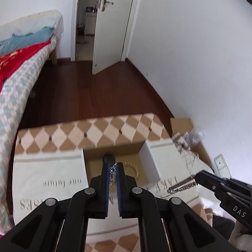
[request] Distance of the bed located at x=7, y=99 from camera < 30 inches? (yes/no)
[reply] yes
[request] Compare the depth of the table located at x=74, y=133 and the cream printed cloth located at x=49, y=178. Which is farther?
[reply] the table
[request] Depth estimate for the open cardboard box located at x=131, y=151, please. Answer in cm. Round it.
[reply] around 38 centimetres
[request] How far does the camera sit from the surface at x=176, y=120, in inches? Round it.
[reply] around 35 inches
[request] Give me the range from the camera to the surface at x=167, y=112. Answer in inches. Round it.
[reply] around 50 inches
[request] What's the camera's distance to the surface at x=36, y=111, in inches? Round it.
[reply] around 38 inches
